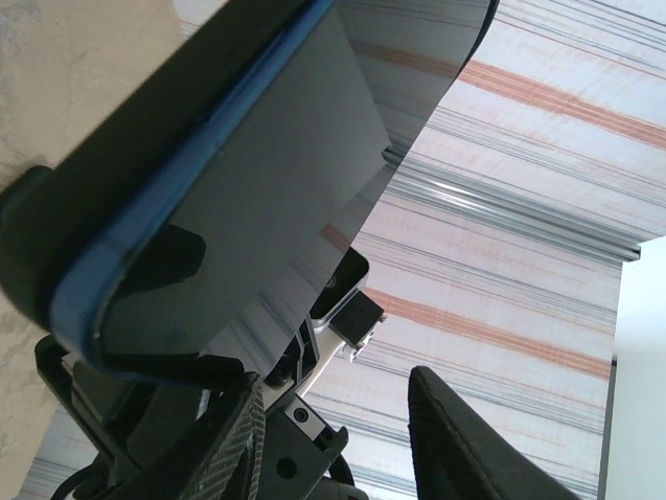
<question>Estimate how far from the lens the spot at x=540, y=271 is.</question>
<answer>Around 83.6 cm.</answer>
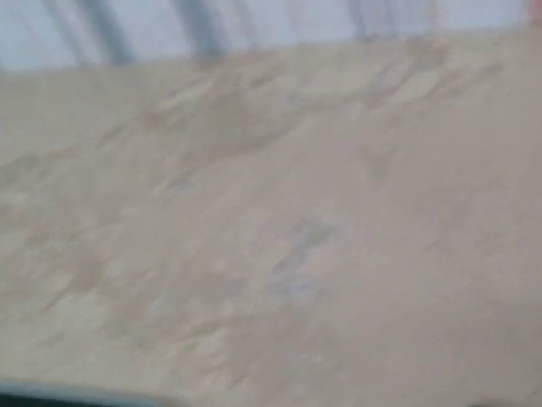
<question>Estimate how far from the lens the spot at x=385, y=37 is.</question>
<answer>Around 49.1 cm.</answer>
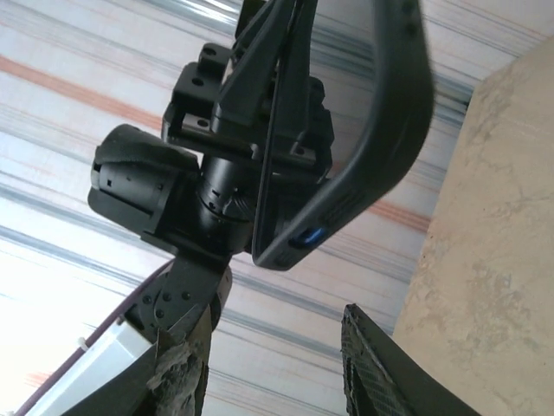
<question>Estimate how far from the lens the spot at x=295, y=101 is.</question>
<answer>Around 16.3 cm.</answer>
